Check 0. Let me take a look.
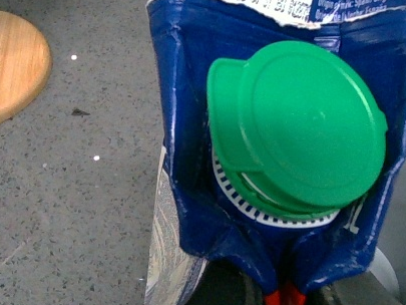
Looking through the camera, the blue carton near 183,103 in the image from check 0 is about three inches away.
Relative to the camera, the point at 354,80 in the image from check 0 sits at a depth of three inches.
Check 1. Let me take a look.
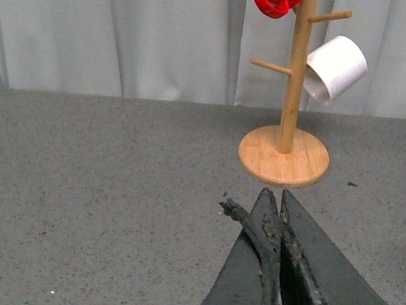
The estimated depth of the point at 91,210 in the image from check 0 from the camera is eleven inches.
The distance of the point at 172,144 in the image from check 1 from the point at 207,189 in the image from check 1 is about four inches.
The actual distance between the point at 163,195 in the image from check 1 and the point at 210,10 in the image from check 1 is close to eleven inches.
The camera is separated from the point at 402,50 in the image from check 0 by three inches.
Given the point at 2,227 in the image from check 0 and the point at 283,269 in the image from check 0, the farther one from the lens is the point at 2,227 in the image from check 0.
